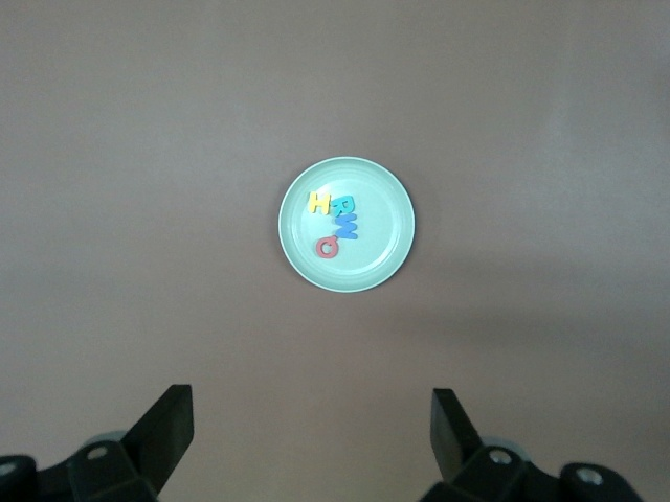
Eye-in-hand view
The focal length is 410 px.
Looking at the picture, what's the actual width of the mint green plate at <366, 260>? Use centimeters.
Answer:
Approx. 19.9 centimeters
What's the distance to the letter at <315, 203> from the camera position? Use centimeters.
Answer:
Approx. 61.2 centimeters
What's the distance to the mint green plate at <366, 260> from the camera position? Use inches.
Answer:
Approx. 24.4 inches
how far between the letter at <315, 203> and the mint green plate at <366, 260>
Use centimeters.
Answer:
Approx. 11.7 centimeters
